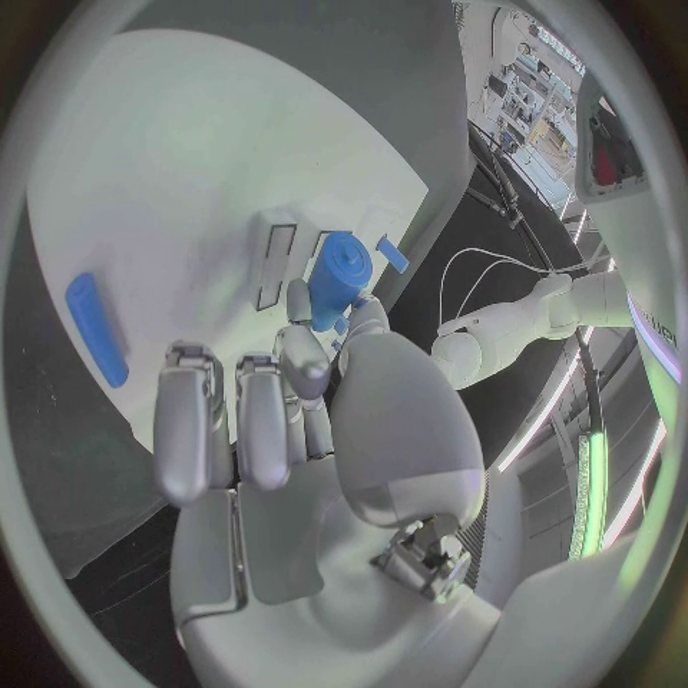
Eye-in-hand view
Check which of the surface at column 290, row 238 and the surface at column 475, row 334 is farther from the camera.

The surface at column 475, row 334 is further.

Could you work out the distance between the surface at column 290, row 238 and the surface at column 475, row 334 in centimeters?

I get 35.5cm.

Calculate the distance from the surface at column 400, row 194 to the surface at column 234, row 337. Use centimeters.

Roughly 22.2cm in a straight line.

